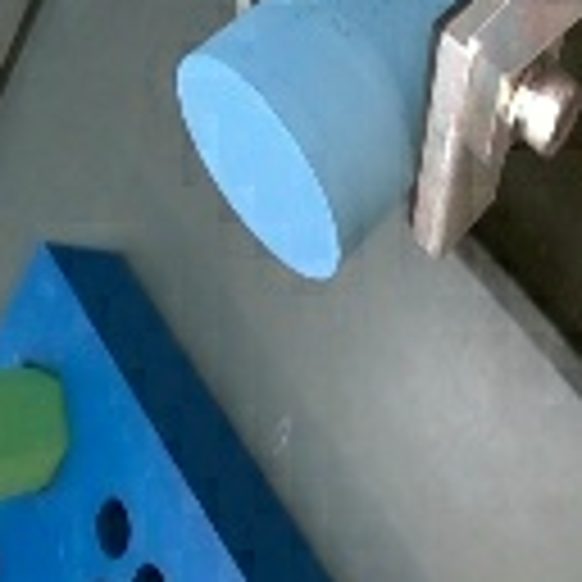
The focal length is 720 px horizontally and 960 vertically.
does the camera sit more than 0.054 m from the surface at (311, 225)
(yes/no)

yes

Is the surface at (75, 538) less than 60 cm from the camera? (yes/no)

yes

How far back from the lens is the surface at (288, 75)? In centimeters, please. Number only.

12.1

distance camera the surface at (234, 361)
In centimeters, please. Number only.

32.4

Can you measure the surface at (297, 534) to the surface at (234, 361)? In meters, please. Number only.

0.064

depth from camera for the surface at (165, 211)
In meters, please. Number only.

0.346

